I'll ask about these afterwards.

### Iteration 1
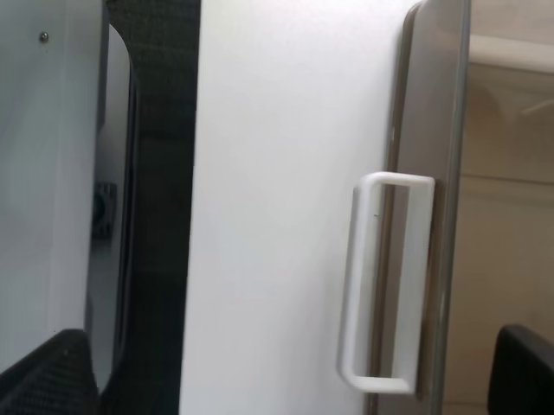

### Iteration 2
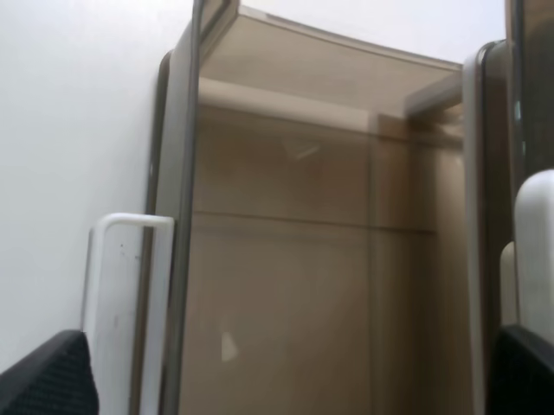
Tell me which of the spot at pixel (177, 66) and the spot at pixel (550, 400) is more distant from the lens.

spot at pixel (177, 66)

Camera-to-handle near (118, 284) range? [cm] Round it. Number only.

29

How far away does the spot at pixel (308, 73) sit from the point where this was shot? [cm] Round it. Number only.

32

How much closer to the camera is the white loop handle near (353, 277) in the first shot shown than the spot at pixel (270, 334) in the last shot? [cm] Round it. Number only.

10

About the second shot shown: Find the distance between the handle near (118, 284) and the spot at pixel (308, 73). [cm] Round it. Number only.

17

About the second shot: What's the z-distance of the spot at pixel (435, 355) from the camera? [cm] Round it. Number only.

38

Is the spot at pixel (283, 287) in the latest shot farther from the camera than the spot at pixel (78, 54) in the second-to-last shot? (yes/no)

no

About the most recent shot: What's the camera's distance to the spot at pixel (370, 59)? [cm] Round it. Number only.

30

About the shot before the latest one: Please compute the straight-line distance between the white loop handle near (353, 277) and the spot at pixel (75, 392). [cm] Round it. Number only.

15

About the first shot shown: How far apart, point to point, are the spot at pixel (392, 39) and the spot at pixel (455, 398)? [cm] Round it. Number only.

21

